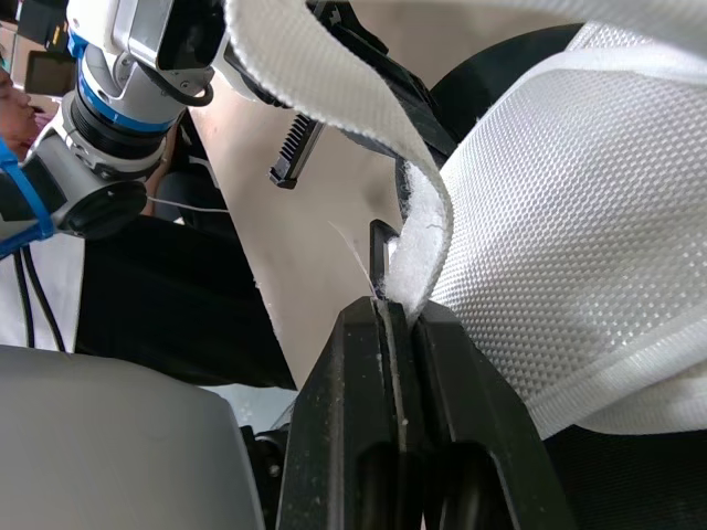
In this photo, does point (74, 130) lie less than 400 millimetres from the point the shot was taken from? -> Yes
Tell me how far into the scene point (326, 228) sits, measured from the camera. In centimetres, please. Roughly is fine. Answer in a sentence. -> The camera is separated from point (326, 228) by 24 centimetres.
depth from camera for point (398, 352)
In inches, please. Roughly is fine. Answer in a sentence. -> Point (398, 352) appears at a camera distance of 3 inches.
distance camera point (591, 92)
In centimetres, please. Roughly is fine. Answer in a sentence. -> The distance between the lens and point (591, 92) is 10 centimetres.
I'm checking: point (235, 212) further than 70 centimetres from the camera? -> No
